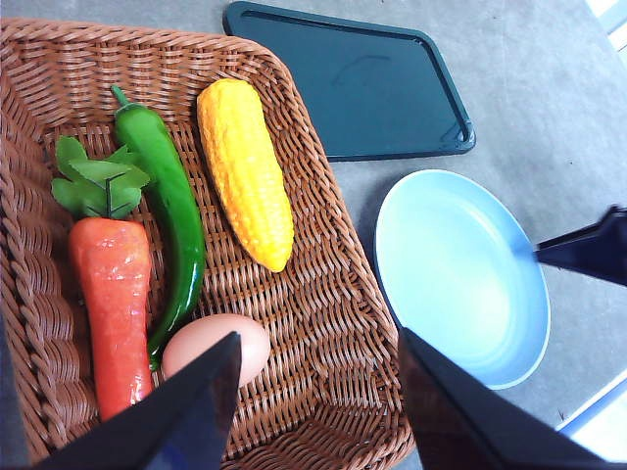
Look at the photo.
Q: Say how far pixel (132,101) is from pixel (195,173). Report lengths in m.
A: 0.064 m.
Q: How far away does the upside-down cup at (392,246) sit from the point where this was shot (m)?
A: Can't see any upside-down cup.
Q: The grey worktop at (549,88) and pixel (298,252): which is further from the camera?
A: The grey worktop at (549,88).
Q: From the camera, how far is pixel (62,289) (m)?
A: 0.233 m.
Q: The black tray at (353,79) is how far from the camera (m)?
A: 0.458 m.
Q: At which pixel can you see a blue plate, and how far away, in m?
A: (460,275), 0.430 m
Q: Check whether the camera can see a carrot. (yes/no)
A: Yes.
